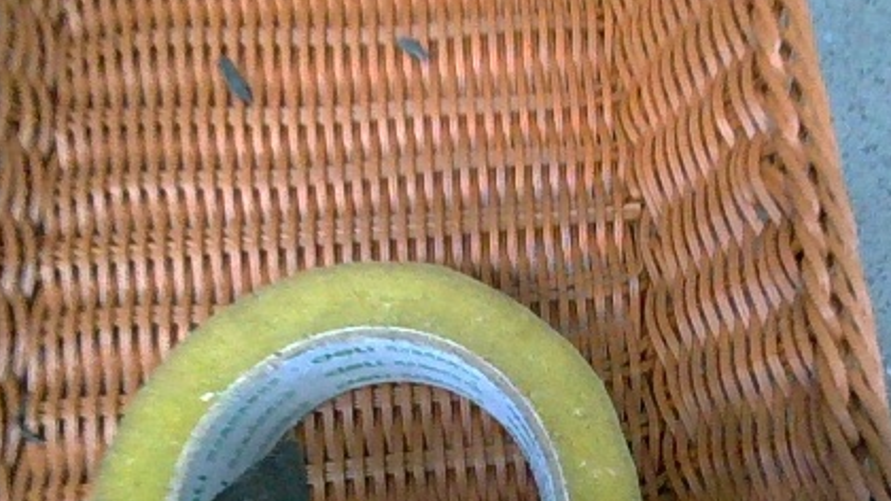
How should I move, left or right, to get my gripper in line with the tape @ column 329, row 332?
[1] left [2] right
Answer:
[1] left
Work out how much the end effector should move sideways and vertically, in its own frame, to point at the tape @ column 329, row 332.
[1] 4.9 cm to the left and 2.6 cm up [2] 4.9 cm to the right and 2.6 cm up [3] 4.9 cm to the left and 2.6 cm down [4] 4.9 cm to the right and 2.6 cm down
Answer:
[3] 4.9 cm to the left and 2.6 cm down
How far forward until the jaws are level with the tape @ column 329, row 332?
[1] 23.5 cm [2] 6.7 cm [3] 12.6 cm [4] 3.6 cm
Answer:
[2] 6.7 cm
